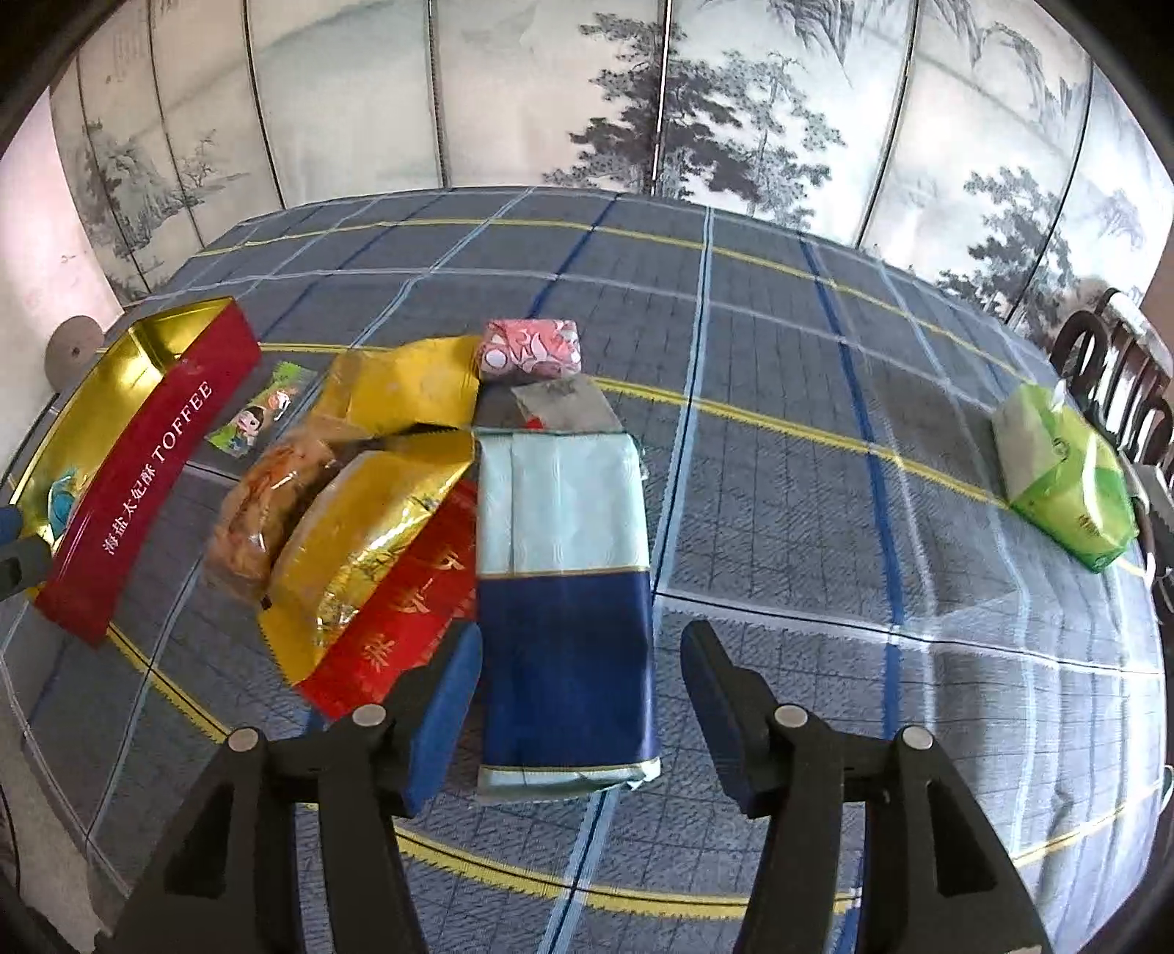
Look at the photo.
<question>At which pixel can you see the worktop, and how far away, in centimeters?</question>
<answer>column 808, row 412, 22.3 centimetres</answer>
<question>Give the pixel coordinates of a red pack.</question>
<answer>column 397, row 632</answer>
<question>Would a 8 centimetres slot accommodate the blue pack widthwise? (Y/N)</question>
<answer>Y</answer>
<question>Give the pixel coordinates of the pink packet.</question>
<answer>column 533, row 349</answer>
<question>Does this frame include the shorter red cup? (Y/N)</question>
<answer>N</answer>
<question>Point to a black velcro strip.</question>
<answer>I don't see a black velcro strip.</answer>
